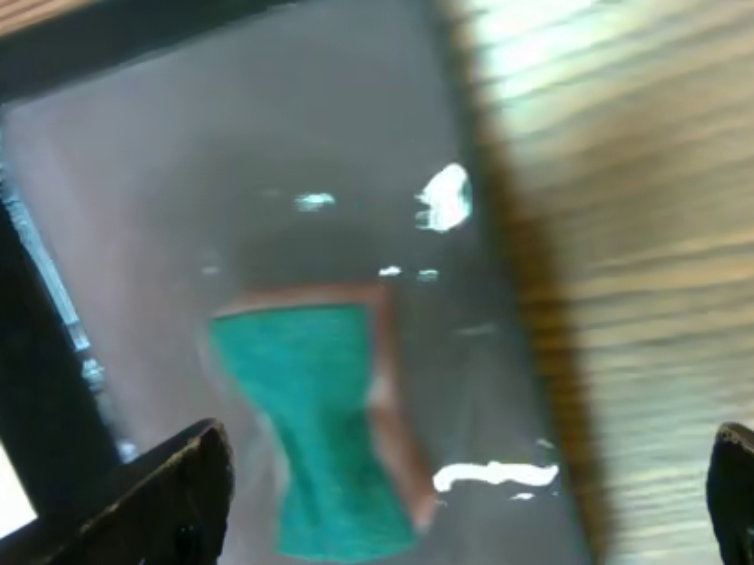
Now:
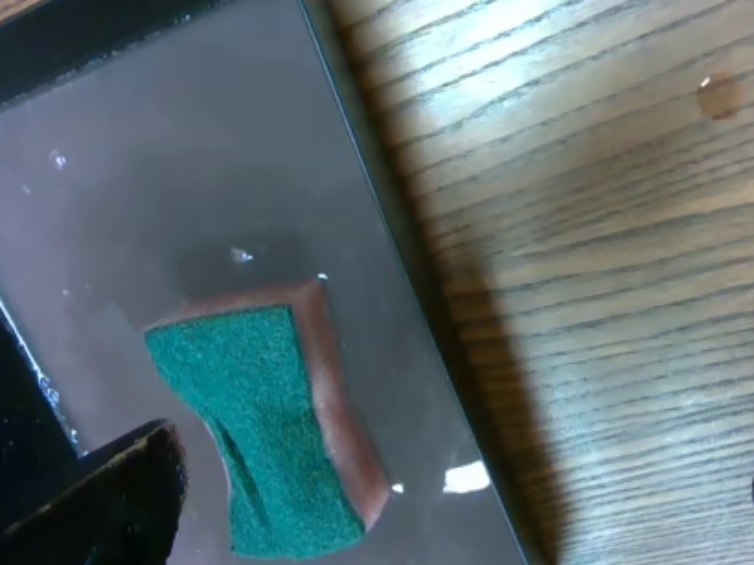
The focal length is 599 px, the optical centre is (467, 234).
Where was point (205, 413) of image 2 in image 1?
[265, 408]
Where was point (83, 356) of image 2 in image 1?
[132, 338]
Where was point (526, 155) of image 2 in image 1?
[613, 168]
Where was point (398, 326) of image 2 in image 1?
[463, 330]
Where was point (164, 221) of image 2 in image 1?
[232, 208]
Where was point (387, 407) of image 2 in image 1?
[442, 411]
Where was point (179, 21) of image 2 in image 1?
[273, 7]
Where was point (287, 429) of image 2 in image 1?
[348, 430]
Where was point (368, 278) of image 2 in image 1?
[438, 280]
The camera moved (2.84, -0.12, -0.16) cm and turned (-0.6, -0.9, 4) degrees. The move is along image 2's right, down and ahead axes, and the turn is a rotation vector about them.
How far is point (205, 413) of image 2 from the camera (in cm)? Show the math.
Match in image 1: (265, 408)
Lens distortion: small
Without the rotation = (265, 408) rotated by (0.6, 0.9, -4) degrees = (288, 414)
Shift in x = 288 - 205 = 83 px
Pixels from centre = 288 - 467 = -179 px
Depth = (focal length × move right - pixels from centre × move ahead) / shift = (599 × 2.84 - (-179) × (-0.16)) / 83 = (1701.16 - 28.64) / 83 = 1672.52 / 83 = 20.2 cm
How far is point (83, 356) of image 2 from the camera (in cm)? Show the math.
Match in image 1: (132, 338)
Lens distortion: small
Without the rotation = (132, 338) rotated by (0.6, 0.9, -4) degrees = (153, 353)
Shift in x = 153 - 83 = 70 px
Pixels from centre = 153 - 467 = -314 px
Depth = (focal length × move right - pixels from centre × move ahead) / shift = (599 × 2.84 - (-314) × (-0.16)) / 70 = (1701.16 - 50.24) / 70 = 1650.92 / 70 = 23.6 cm
